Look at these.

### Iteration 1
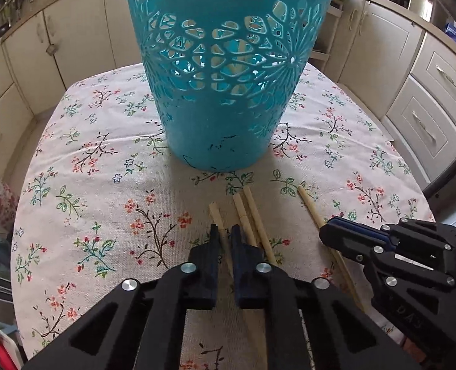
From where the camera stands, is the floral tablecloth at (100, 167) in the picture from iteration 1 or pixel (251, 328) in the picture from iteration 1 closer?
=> pixel (251, 328) in the picture from iteration 1

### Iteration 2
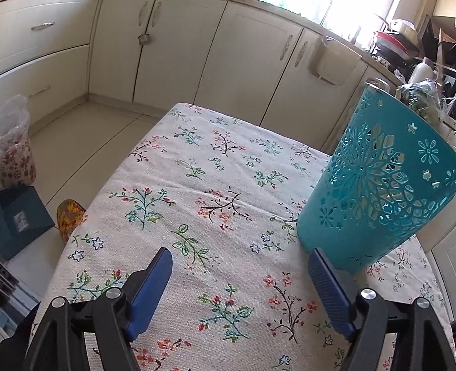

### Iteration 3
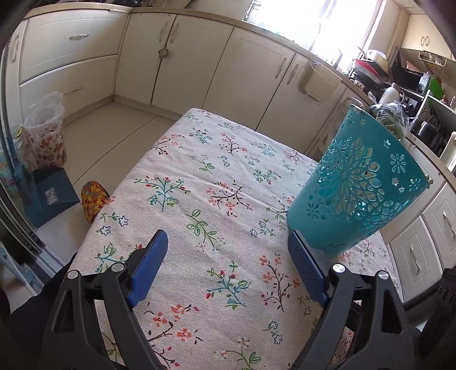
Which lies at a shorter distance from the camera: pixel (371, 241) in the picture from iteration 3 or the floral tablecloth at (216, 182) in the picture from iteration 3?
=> the floral tablecloth at (216, 182) in the picture from iteration 3

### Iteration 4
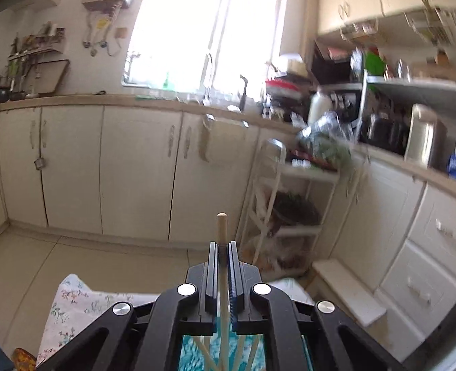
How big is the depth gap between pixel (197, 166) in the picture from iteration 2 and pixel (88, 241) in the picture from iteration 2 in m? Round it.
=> about 0.11 m
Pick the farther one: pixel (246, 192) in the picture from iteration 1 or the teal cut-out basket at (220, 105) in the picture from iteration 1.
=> pixel (246, 192) in the picture from iteration 1

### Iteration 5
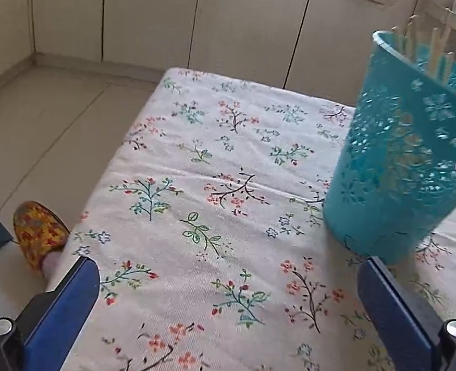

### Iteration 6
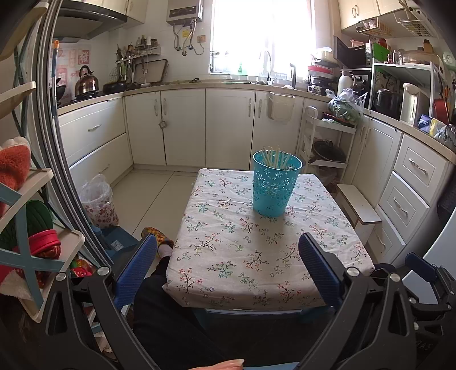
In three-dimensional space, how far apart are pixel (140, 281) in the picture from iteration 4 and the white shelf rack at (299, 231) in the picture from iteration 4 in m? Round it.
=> about 0.79 m
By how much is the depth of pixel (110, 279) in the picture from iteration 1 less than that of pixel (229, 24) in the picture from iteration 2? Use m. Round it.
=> 0.67 m
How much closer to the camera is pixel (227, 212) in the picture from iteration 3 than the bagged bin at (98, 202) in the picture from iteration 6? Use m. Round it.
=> 0.59 m
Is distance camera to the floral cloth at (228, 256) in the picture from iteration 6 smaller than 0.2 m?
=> no
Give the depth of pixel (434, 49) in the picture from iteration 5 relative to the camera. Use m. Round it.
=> about 0.21 m
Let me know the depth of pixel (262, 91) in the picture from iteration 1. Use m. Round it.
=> about 0.09 m
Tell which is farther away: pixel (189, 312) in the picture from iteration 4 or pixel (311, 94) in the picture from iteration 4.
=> pixel (311, 94) in the picture from iteration 4
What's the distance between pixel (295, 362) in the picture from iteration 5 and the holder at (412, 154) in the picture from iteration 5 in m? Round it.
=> about 0.15 m
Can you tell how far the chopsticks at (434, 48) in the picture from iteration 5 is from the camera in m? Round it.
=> about 0.21 m
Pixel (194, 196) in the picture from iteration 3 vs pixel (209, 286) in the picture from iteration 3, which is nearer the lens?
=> pixel (209, 286) in the picture from iteration 3
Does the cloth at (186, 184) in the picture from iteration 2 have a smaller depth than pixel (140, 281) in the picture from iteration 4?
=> yes
